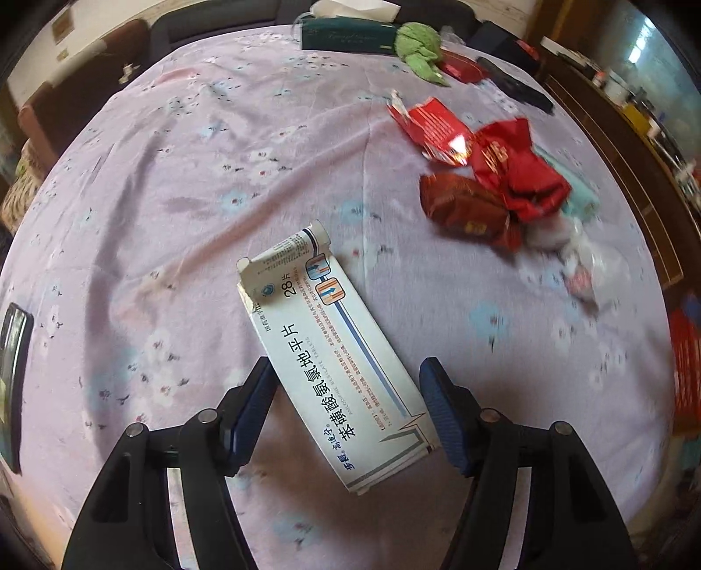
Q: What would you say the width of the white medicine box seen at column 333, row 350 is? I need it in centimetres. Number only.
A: 5.5
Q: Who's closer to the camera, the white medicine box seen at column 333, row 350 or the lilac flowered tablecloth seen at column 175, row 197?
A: white medicine box
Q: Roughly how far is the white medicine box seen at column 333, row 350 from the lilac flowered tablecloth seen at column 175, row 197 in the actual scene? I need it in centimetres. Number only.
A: 15.8
